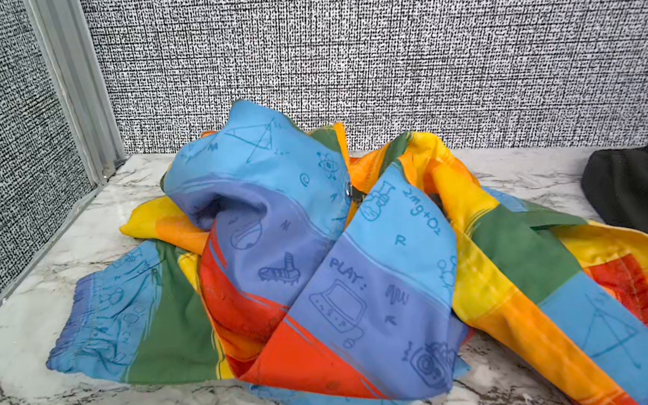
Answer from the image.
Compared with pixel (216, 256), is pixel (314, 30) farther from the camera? Yes
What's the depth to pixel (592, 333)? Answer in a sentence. The distance between the lens and pixel (592, 333) is 0.187 m.
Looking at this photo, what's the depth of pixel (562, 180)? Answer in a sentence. Pixel (562, 180) sits 0.415 m from the camera.
